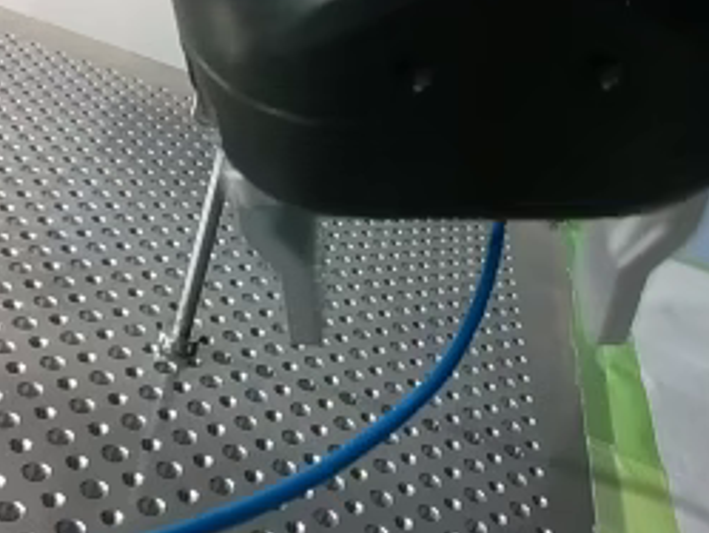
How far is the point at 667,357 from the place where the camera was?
54.3cm

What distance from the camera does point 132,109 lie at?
0.625m

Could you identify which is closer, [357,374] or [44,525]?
[44,525]

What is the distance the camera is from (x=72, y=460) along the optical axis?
0.309 metres

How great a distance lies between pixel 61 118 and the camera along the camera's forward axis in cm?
57.0

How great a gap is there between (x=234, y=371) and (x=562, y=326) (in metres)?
0.233

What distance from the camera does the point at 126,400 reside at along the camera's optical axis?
0.342 meters

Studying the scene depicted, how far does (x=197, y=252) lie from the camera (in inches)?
14.34

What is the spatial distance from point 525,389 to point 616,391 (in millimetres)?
64

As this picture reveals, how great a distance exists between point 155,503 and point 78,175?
0.850ft

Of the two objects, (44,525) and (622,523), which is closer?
(44,525)

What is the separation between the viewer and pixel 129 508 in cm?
29.4

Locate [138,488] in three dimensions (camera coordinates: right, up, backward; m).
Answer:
(-0.075, -0.077, -0.303)

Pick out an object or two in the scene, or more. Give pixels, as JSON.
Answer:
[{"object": "blue cable", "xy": [345, 457]}]

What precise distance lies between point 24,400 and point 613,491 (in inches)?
10.03

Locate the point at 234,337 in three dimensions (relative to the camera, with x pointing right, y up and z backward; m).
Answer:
(-0.056, -0.034, -0.411)

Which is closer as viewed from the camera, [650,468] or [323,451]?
[323,451]

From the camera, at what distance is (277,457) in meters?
0.339
